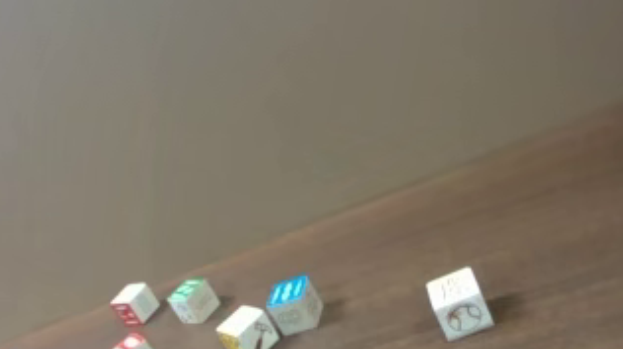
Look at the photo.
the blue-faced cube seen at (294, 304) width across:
3.5 centimeters
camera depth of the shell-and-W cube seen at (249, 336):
47.4 centimeters
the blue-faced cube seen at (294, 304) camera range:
47.4 centimeters
